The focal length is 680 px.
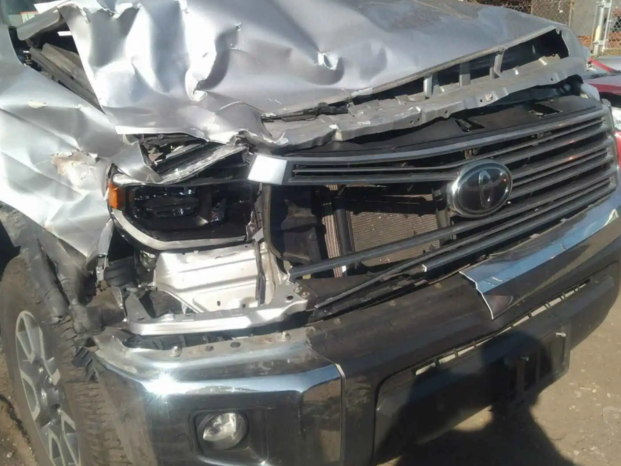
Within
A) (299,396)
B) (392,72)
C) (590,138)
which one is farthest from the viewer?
(590,138)

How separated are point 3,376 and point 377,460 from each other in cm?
204

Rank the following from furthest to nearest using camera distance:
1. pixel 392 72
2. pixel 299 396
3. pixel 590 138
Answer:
pixel 590 138 > pixel 392 72 > pixel 299 396

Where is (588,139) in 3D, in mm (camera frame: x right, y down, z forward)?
(1045, -352, 2626)

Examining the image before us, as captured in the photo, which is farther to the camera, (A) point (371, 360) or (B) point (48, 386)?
(B) point (48, 386)

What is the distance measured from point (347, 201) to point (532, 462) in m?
1.36

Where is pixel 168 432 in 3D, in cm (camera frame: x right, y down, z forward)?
(-36, 51, 175)

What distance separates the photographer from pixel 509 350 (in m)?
2.16

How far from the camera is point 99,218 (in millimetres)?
1832

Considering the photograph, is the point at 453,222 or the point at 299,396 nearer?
the point at 299,396

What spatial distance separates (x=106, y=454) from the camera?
6.42 feet

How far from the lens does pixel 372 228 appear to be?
2.15 m

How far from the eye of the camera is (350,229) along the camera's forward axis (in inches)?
81.9

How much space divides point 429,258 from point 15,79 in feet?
4.79

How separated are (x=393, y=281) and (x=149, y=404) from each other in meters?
0.78

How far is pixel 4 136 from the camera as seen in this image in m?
2.13

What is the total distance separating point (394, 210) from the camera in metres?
2.16

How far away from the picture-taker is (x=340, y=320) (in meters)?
1.93

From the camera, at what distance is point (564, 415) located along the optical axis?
293 cm

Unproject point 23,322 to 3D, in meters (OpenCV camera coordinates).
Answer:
(-0.99, 0.31, 2.32)

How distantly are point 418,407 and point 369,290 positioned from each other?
13.9 inches

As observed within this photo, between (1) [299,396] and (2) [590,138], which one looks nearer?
(1) [299,396]

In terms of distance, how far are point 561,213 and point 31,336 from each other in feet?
6.20
